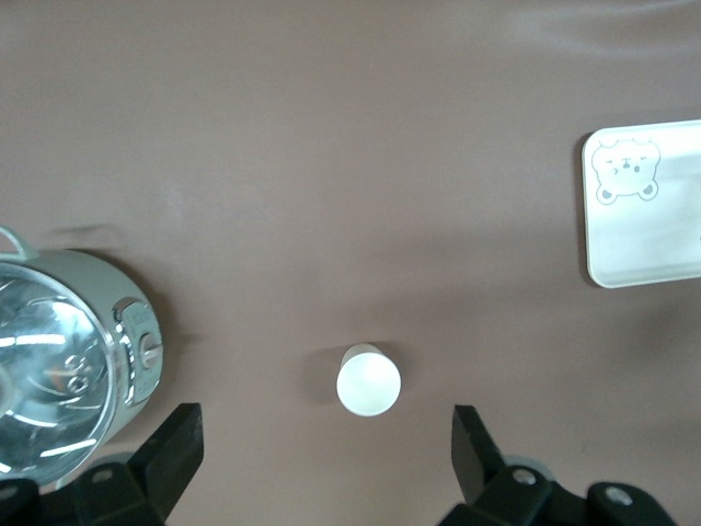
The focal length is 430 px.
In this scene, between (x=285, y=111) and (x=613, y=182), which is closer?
(x=285, y=111)

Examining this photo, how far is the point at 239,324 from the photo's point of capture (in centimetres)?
57.4

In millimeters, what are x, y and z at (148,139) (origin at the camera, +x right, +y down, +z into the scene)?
(-265, -165, 543)

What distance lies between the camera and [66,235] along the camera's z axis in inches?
21.48

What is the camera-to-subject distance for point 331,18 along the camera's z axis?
54.8 cm

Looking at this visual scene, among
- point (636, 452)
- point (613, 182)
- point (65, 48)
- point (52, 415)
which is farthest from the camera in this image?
point (636, 452)

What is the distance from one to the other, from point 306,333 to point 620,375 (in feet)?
1.533

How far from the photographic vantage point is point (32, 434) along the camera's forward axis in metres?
0.478

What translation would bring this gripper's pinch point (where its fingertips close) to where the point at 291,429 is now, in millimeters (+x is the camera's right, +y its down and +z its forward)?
(-76, 163, 428)

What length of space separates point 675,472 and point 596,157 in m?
0.495

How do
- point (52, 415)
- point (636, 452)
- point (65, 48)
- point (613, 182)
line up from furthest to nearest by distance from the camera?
point (636, 452) → point (613, 182) → point (65, 48) → point (52, 415)

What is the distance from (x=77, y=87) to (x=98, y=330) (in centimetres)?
31.9

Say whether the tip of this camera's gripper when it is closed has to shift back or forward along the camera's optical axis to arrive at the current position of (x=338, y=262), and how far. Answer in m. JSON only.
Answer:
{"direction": "forward", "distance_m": 0.412}

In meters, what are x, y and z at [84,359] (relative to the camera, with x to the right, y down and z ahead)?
(-0.310, 0.106, 0.485)

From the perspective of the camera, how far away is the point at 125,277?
52.6cm

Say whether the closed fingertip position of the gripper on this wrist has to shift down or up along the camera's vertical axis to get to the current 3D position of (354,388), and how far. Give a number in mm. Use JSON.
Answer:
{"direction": "down", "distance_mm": 82}

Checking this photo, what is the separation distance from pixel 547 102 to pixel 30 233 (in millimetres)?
708

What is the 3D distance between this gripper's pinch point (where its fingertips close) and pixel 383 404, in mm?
362

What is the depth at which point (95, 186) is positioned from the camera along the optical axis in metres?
0.543

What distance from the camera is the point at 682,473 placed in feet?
2.118

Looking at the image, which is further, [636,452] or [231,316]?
[636,452]

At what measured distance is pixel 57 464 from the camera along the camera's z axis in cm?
46.1

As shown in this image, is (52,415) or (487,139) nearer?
(52,415)

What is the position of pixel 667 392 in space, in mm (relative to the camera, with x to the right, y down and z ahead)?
(471, 188, 632)

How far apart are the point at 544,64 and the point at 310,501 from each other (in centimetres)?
69.2

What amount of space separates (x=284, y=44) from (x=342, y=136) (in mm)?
138

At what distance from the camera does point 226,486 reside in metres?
0.591
